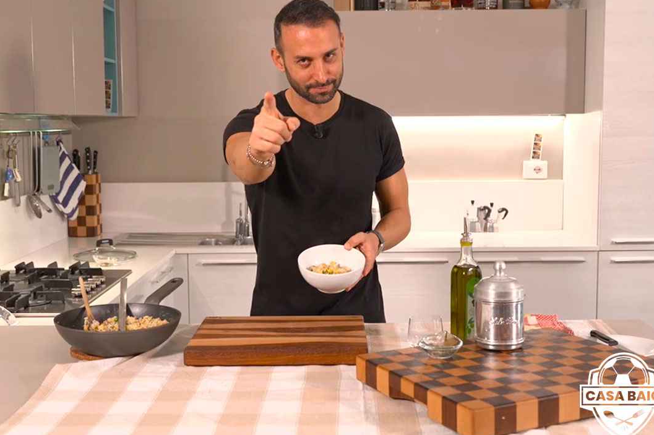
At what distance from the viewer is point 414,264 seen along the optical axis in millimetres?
3984

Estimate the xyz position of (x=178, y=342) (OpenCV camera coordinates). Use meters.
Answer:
(-0.33, 0.27, 1.94)

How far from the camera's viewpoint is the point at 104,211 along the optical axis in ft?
15.1

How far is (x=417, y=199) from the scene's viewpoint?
4.53m

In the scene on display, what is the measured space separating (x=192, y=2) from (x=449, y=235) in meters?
1.75

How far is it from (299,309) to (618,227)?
2109mm

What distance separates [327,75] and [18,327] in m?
0.98

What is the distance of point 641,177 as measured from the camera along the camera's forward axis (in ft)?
13.0

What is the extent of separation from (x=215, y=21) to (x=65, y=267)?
156 cm

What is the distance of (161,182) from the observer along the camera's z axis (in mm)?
4595

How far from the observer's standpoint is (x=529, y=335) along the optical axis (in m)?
1.81

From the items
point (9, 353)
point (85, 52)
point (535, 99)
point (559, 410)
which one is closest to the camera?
point (559, 410)

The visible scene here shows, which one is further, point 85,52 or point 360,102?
point 85,52

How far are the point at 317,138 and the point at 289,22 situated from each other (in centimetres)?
33

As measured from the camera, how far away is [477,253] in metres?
3.91

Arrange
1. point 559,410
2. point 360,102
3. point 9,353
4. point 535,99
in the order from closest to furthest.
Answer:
point 559,410 < point 9,353 < point 360,102 < point 535,99

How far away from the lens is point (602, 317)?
3.99 meters

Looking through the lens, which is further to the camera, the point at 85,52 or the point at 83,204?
the point at 83,204

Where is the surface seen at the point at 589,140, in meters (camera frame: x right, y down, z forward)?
(1.23, -0.36, 4.11)

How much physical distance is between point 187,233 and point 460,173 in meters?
1.46

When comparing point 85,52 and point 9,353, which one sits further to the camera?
point 85,52

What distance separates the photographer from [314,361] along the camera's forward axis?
177 centimetres

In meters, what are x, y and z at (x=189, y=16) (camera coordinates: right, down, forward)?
(-0.70, -1.02, 4.45)
